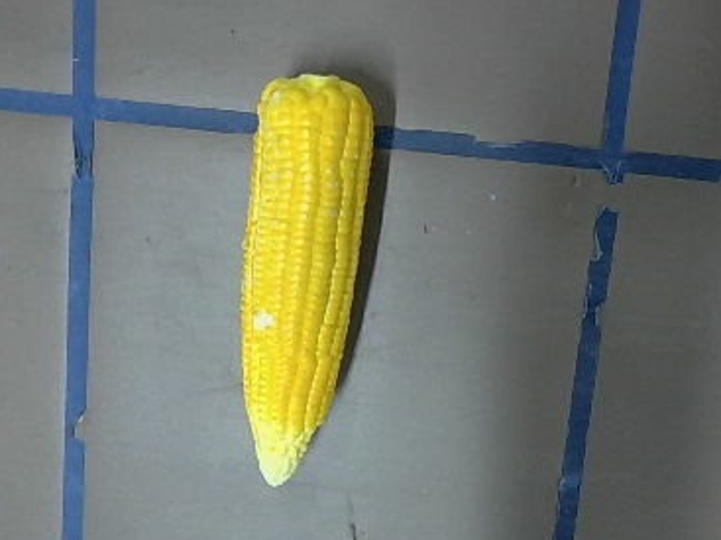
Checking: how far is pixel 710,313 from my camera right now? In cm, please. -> Estimated at 40.8 centimeters.
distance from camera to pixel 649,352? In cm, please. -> 41.6 centimeters, roughly.
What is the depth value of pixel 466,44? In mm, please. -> Roughly 397 millimeters from the viewpoint.
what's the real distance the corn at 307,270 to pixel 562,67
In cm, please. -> Best guess: 14.3 centimeters.
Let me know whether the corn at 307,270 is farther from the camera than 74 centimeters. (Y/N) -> N
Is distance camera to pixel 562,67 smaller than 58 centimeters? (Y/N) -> Y
